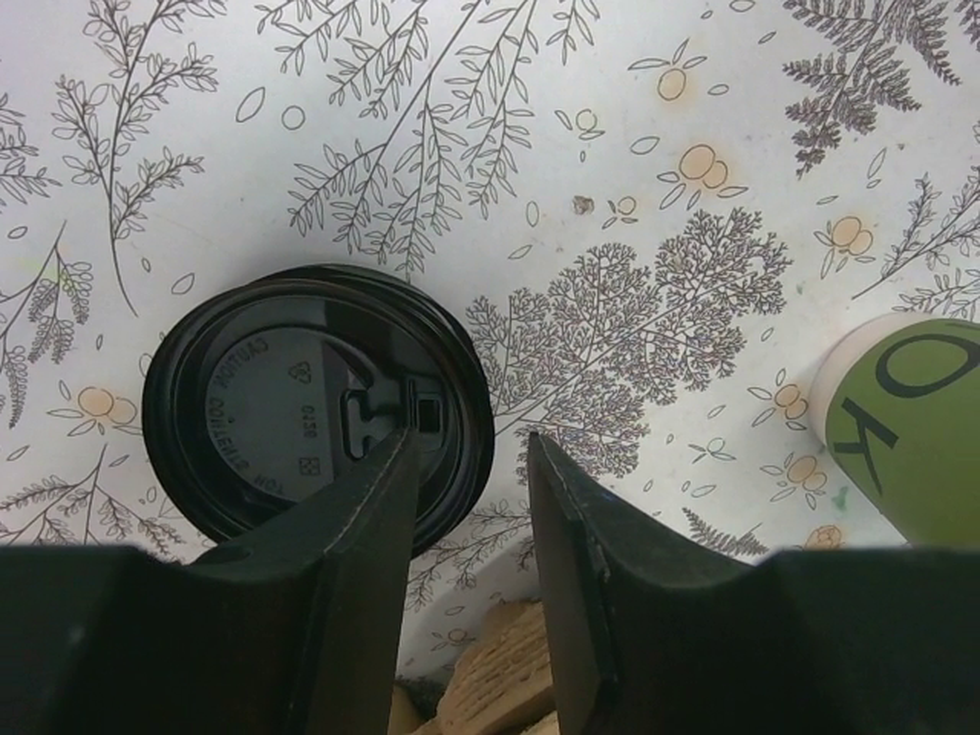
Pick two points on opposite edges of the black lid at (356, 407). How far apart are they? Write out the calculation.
Real size ≈ 9.5 cm
Opposite edges: (144, 393), (492, 417)
Size in pixels = √((492 - 144)² + (417 - 393)²) = 349 px
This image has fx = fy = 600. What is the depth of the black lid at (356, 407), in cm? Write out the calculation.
Distance = focal length · real size / size in pixels = 600 · 9.5 / 349 = 16.3 cm
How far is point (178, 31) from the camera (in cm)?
15.2
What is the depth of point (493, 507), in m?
0.228
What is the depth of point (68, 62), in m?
0.152
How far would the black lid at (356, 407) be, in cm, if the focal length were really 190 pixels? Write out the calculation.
Distance = focal length · real size / size in pixels = 190 · 9.5 / 349 = 5.2 cm
